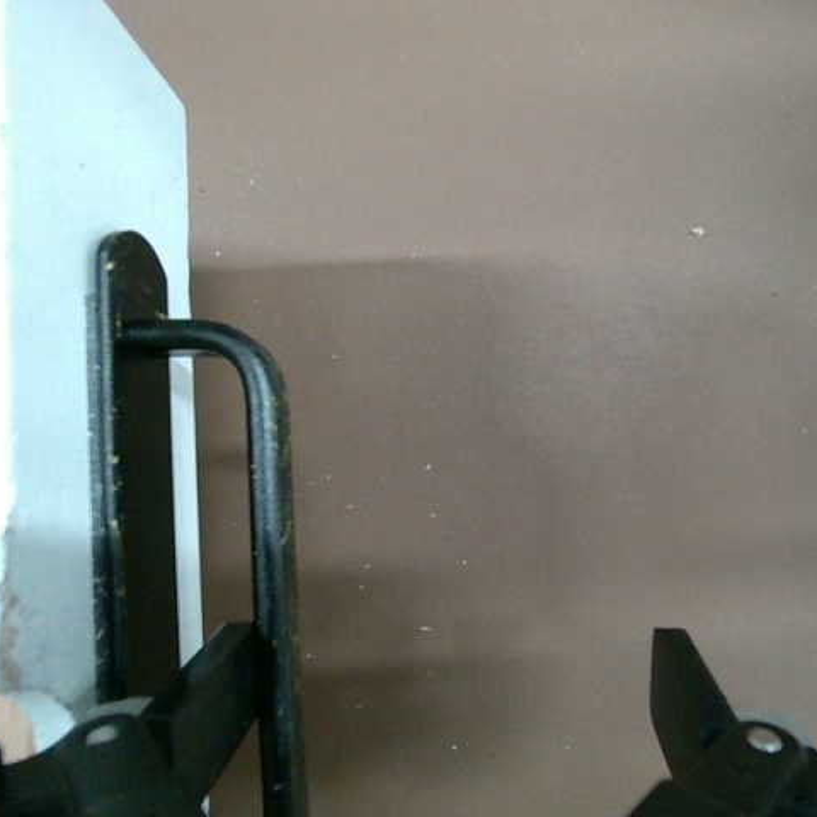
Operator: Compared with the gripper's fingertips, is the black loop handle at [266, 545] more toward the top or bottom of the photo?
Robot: Top.
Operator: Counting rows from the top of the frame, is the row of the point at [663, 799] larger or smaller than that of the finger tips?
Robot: Larger.
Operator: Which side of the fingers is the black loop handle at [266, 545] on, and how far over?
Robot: 40 millimeters to the left.
